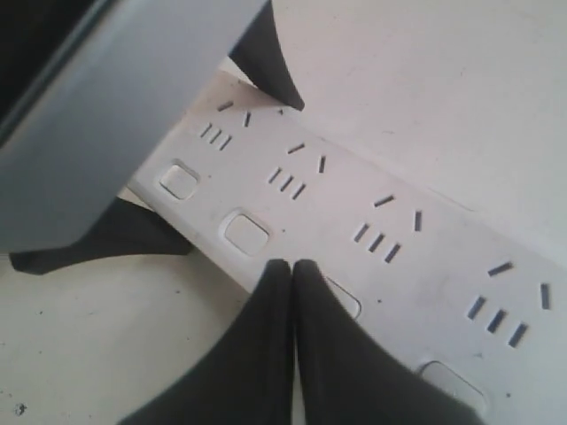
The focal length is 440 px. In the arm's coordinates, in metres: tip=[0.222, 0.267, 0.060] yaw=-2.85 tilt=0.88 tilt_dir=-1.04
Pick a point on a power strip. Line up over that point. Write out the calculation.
Power strip: at (343, 219)
Where the gripper would land: (316, 339)
Offset right in the image: about 0.017 m
Offset up in the image: about 0.033 m
Image right, in the arm's axes = (cos(yaw), sin(yaw)) = (cos(-2.85), sin(-2.85)) = (-0.958, -0.287)
Image up, in the arm's axes = (-sin(yaw), cos(yaw)) = (0.287, -0.958)
Move = offset right * image right + offset up * image up = 0.017 * (-0.958, -0.287) + 0.033 * (0.287, -0.958) = (-0.007, -0.036) m
Goal = tip + move = (0.222, 0.267) + (-0.007, -0.036) = (0.215, 0.231) m
Distance to move = sqrt((-0.007)^2 + (-0.036)^2) = 0.037 m
Lined up already (within 0.02 m)? 0.037 >= 0.02, so no
